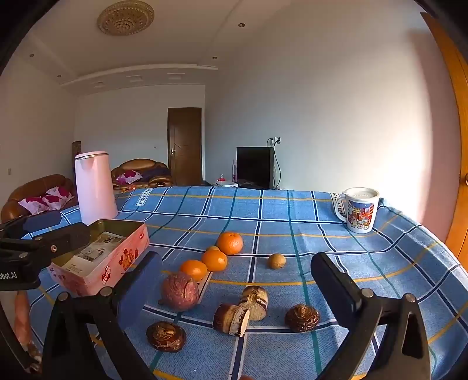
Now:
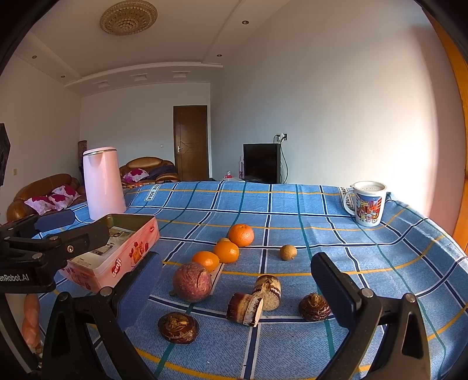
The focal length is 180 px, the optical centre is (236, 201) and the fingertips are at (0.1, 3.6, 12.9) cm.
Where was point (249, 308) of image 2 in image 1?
[234, 320]
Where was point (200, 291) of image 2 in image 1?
[187, 301]
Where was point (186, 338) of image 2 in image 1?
[173, 347]
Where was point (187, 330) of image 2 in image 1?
[174, 339]
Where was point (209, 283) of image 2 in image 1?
[196, 293]
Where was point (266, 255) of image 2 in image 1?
[255, 264]
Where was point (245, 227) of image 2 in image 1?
[234, 235]
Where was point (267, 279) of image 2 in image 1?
[253, 290]
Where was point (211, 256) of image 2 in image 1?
[199, 265]
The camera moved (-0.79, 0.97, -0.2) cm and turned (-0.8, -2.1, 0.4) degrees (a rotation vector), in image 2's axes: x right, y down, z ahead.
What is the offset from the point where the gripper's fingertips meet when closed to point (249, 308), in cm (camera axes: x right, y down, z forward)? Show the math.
Match in image 1: (234, 320)
Lens distortion: too large to triangulate
Depth ≈ 15.1 cm
Right of the camera ≈ 1.3 cm
Down from the camera ≈ 10.4 cm
Offset = (right, down, depth) - fingertips = (1.3, 10.4, 15.1) - (0.1, 3.6, 12.9) = (1.2, 6.8, 2.2) cm
Between the fingers? no
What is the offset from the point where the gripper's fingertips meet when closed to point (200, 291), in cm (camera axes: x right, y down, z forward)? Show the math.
Match in image 1: (187, 301)
Lens distortion: too large to triangulate
Depth ≈ 17.5 cm
Right of the camera ≈ -3.9 cm
Down from the camera ≈ 9.8 cm
Offset = (right, down, depth) - fingertips = (-3.9, 9.8, 17.5) - (0.1, 3.6, 12.9) = (-4.0, 6.2, 4.6) cm
Between the fingers? no
